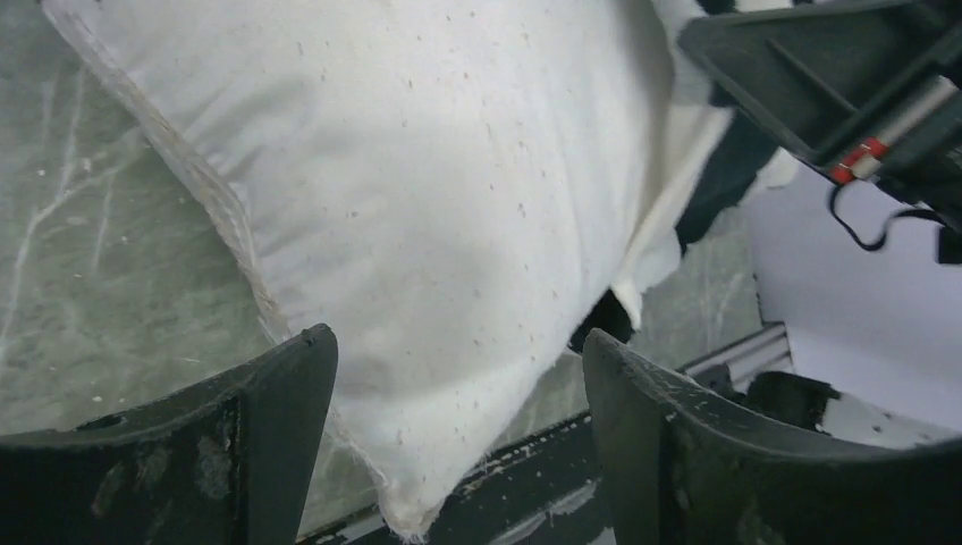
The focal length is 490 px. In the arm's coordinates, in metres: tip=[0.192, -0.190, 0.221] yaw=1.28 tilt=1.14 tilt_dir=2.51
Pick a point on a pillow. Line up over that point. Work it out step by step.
Pillow: at (431, 169)
Going straight down, the gripper lands at: (359, 335)
Offset right in the image ≈ 0.016 m
Offset up in the image ≈ 0.069 m
Image right, in the arm's axes = (cos(yaw), sin(yaw)) = (cos(1.28), sin(1.28)) = (0.287, 0.958)
Image up, in the arm's axes = (-sin(yaw), cos(yaw)) = (-0.958, 0.287)
Move = offset right × image right + offset up × image up = 0.016 × (0.287, 0.958) + 0.069 × (-0.958, 0.287) = (-0.062, 0.035) m
Goal = tip + move = (0.192, -0.190) + (-0.062, 0.035) = (0.130, -0.155) m
Distance to move = √((-0.062)² + 0.035²) = 0.071 m
Lined up before moving (within 0.02 m)? 0.071 ≥ 0.02, so no
